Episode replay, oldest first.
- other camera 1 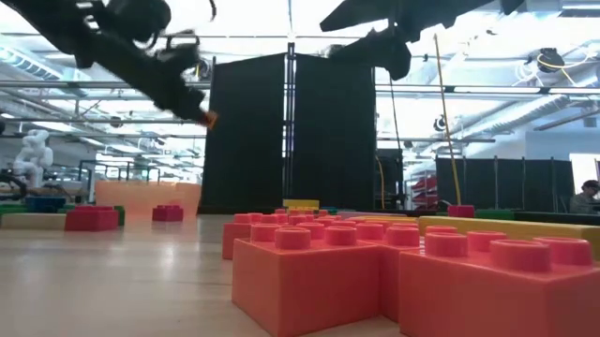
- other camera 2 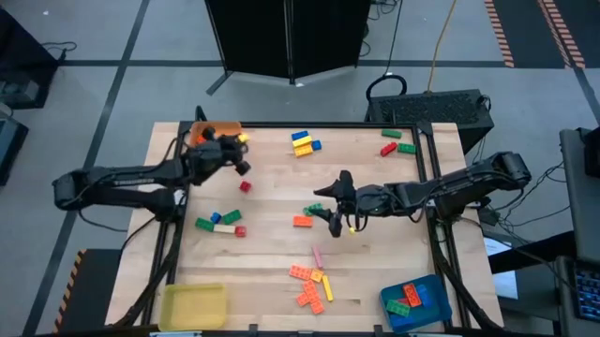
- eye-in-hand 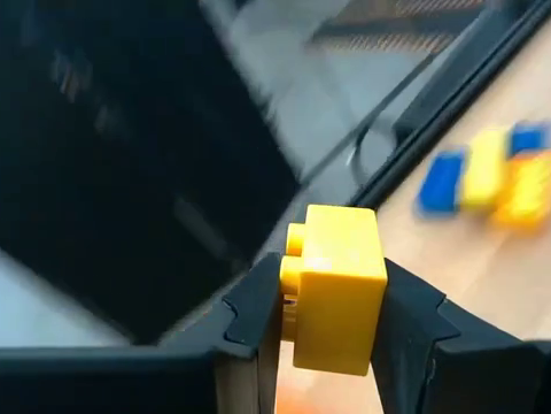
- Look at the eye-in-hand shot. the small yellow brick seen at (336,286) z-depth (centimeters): 8
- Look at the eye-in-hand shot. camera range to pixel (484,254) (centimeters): 28
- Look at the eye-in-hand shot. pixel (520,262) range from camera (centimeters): 26
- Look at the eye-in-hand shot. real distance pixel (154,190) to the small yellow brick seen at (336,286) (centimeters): 130
